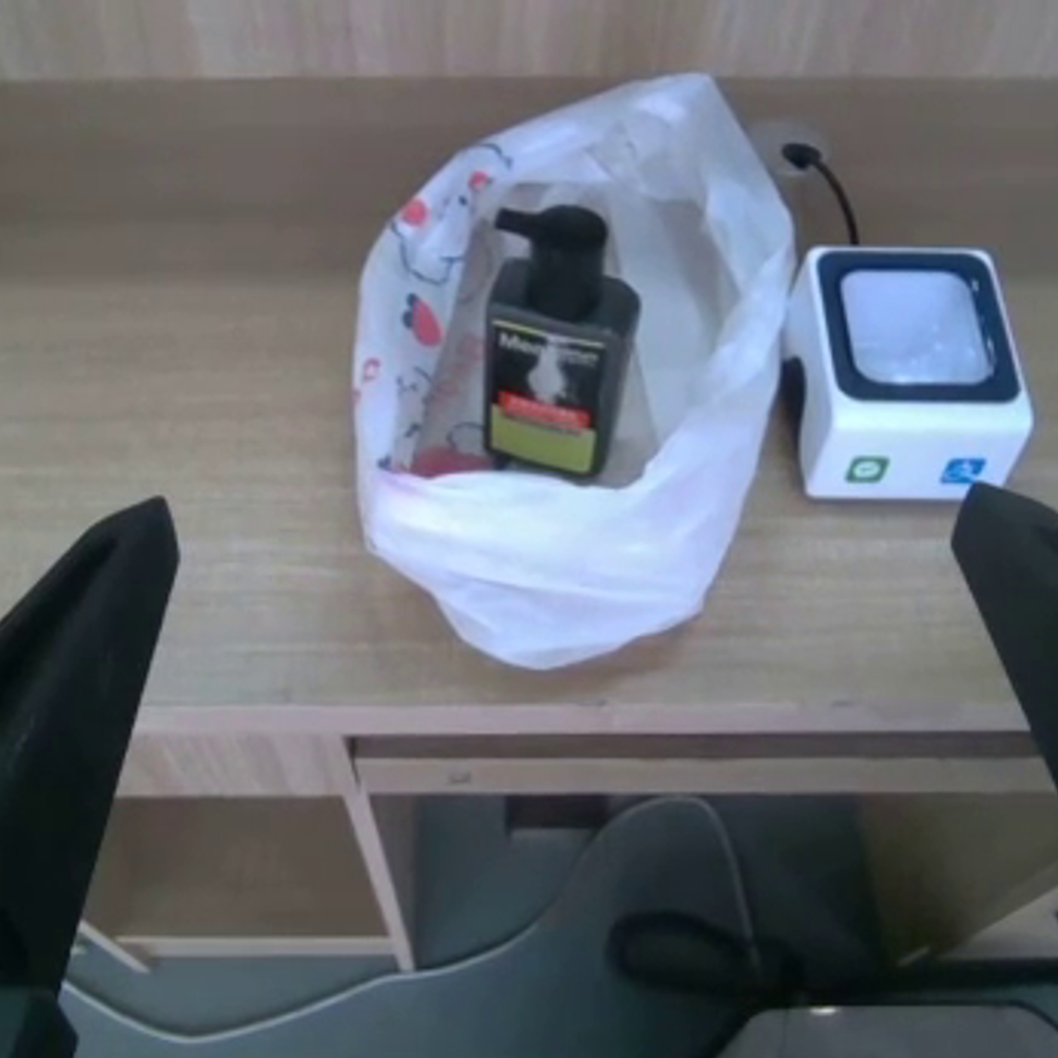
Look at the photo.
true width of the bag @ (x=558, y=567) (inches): 7.6
